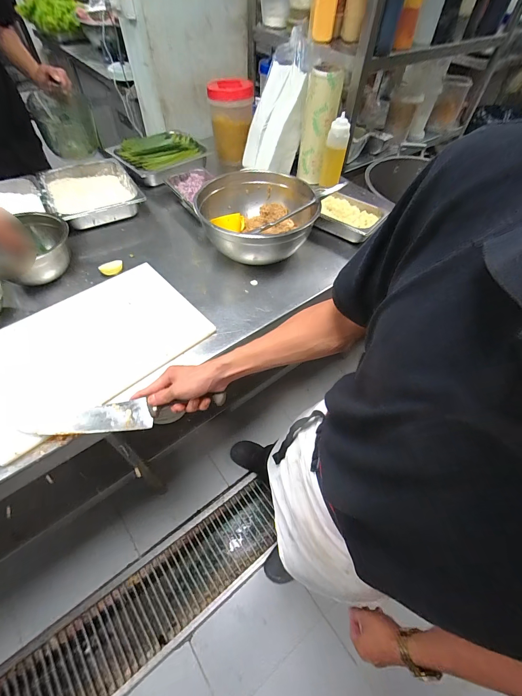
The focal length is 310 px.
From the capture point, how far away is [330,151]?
3.324 feet

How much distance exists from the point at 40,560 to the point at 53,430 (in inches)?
38.08

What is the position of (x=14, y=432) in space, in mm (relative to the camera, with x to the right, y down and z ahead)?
(-449, 153, 557)

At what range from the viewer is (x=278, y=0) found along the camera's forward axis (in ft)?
4.287

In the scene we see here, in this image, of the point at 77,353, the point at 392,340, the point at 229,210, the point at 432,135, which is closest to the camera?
the point at 392,340

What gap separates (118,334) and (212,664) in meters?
1.164

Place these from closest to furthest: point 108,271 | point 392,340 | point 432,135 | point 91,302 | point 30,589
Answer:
point 392,340 < point 91,302 < point 108,271 < point 30,589 < point 432,135

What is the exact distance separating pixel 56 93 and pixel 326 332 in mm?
1274

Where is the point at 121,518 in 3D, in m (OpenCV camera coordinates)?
(-0.575, 0.701, 1.259)

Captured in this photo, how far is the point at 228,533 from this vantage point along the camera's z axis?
143.7 centimetres

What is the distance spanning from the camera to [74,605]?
43.07 inches

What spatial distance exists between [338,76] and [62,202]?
0.995m

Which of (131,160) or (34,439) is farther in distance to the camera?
(131,160)

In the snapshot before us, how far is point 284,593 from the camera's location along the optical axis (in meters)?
1.135

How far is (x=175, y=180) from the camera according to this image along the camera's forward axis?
3.527ft

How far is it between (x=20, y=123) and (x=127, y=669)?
1970 millimetres

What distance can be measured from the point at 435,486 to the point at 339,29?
167.4 cm

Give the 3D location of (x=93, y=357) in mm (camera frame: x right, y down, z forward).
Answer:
(-360, 21, 658)

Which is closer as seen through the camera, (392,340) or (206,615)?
(392,340)

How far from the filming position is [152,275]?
0.817 m

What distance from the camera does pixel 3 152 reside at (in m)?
1.078

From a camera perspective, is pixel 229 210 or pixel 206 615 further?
pixel 206 615

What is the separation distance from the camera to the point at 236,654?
3.460ft
